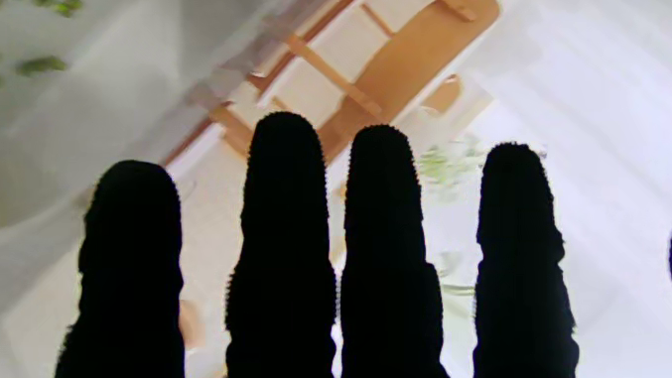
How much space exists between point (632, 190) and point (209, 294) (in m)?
0.37

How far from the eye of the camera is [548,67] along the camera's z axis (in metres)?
0.43

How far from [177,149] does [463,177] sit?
26.4 cm

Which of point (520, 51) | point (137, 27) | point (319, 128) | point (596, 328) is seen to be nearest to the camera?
point (137, 27)

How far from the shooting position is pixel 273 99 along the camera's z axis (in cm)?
50.1

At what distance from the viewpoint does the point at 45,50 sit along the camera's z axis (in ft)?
0.79

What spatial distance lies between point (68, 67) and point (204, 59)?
0.194 ft

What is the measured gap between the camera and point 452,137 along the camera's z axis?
1.471ft

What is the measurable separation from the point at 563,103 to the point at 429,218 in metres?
0.15

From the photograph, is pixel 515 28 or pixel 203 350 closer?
pixel 515 28

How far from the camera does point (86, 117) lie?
0.872ft

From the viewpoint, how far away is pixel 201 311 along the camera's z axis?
1.680ft

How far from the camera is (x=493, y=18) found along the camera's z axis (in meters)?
0.45

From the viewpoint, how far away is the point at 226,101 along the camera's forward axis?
1.690ft

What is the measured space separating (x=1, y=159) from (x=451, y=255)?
0.31 meters

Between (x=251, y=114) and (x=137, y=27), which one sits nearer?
(x=137, y=27)

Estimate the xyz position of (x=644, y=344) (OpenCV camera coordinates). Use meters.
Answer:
(0.235, 0.119, 0.393)

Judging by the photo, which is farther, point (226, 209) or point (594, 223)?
point (226, 209)

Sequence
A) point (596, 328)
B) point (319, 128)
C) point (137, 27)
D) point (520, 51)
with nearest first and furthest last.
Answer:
1. point (137, 27)
2. point (596, 328)
3. point (520, 51)
4. point (319, 128)

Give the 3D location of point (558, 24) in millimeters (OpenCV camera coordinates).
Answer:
(190, -140, 434)

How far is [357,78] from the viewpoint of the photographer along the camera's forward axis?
1.578 ft

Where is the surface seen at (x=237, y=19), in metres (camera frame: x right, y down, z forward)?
(-0.046, -0.081, 0.262)

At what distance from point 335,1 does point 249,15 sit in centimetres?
24.9
